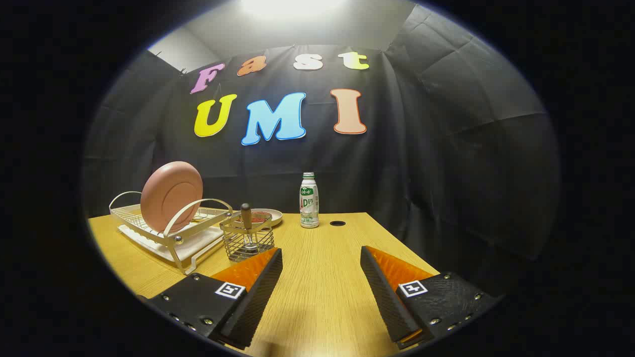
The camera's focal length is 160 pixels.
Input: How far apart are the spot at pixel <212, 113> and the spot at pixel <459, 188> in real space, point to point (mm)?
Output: Approximately 1293 millimeters.
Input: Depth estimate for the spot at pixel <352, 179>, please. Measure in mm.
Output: Approximately 722 millimeters.
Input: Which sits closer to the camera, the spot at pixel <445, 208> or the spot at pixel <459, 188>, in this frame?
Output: The spot at pixel <459, 188>.
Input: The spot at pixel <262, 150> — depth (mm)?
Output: Approximately 745 millimeters.
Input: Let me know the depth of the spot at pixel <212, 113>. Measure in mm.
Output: Approximately 780 millimeters.
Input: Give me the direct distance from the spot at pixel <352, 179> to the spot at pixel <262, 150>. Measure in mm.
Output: Approximately 449 millimeters.
